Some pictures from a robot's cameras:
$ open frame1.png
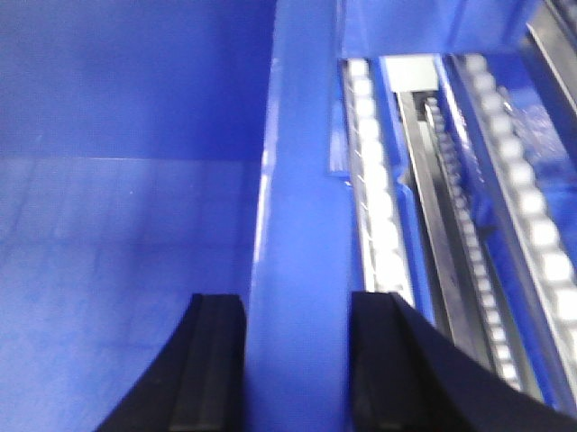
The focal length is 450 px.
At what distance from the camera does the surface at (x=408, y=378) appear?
3.2 inches
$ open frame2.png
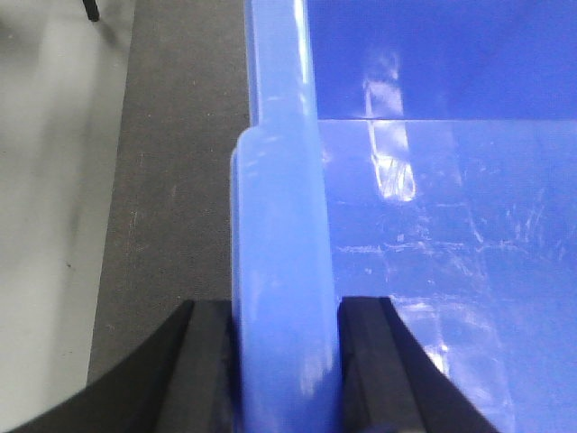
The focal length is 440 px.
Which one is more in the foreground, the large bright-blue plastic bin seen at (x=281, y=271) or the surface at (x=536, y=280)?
The large bright-blue plastic bin seen at (x=281, y=271)
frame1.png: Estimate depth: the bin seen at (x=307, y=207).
4.2 inches
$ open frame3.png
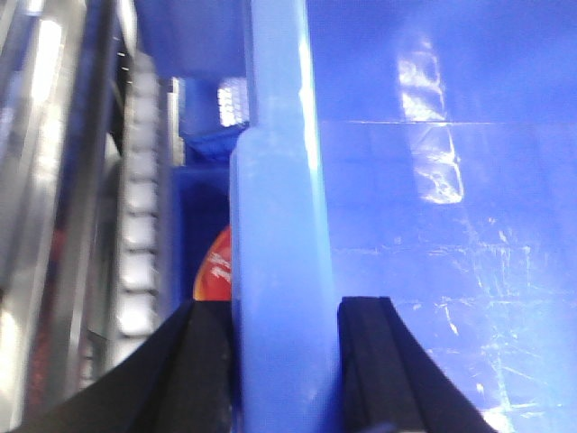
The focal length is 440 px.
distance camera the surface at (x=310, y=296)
3.6 inches
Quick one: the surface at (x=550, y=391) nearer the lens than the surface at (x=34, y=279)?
Yes
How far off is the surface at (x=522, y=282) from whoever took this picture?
11.4 inches
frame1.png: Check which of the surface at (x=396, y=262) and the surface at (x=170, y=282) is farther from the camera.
The surface at (x=396, y=262)
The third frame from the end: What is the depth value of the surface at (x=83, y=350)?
10.3 inches
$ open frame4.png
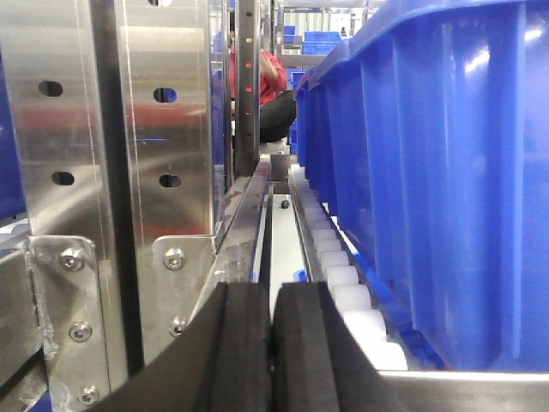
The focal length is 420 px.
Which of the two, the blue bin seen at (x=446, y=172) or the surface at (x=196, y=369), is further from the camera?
The blue bin seen at (x=446, y=172)
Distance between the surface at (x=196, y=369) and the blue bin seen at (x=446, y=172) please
5.9 inches
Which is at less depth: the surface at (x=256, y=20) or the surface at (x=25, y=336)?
The surface at (x=25, y=336)
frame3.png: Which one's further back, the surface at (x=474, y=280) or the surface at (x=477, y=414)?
The surface at (x=474, y=280)
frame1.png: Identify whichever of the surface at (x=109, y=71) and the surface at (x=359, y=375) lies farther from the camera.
The surface at (x=109, y=71)
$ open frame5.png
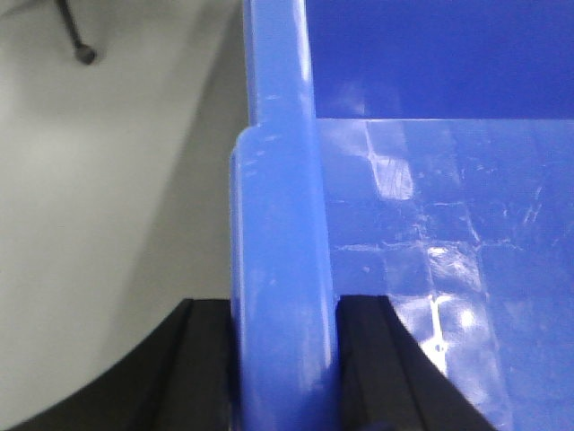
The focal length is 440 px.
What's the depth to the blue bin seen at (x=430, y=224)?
11.4 inches
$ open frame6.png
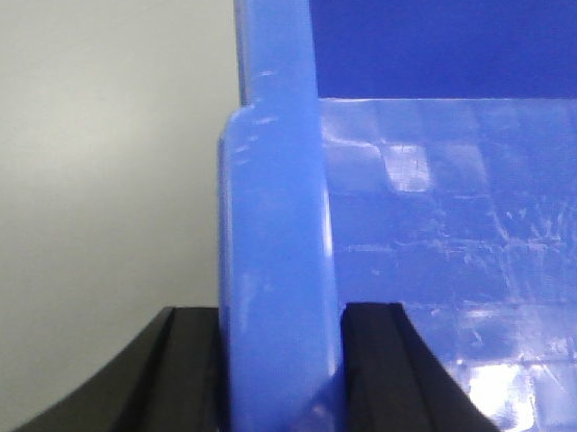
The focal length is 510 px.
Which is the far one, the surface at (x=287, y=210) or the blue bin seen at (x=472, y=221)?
The blue bin seen at (x=472, y=221)
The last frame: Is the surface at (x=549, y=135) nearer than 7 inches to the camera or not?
No
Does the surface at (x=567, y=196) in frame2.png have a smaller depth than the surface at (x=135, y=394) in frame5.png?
No
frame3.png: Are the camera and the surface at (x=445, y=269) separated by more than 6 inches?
Yes
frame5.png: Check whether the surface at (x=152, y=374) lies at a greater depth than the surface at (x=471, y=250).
No
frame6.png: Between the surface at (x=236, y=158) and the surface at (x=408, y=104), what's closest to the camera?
The surface at (x=236, y=158)
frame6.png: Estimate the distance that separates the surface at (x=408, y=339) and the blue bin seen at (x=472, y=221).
8.8 inches
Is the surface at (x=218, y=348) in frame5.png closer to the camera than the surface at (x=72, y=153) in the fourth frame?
Yes
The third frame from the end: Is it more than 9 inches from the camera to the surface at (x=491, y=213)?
No
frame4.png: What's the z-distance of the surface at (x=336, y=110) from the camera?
15.7 inches
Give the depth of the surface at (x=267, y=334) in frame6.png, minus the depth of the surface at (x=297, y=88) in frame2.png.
-1.1 inches
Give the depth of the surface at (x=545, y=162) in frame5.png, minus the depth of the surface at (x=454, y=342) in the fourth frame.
4.1 inches
